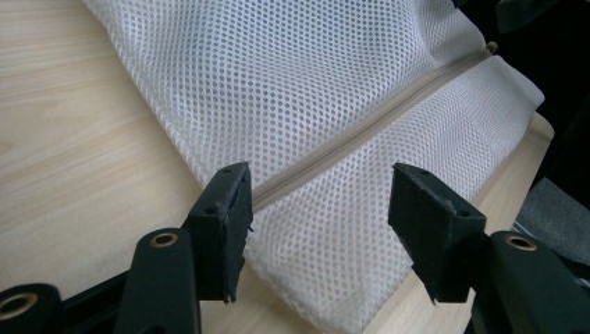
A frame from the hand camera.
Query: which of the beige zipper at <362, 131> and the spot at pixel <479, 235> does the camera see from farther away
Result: beige zipper at <362, 131>
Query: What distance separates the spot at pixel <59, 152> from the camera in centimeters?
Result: 16.5
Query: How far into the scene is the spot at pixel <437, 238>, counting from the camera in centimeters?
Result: 7.7
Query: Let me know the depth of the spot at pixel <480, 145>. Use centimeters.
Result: 23.2
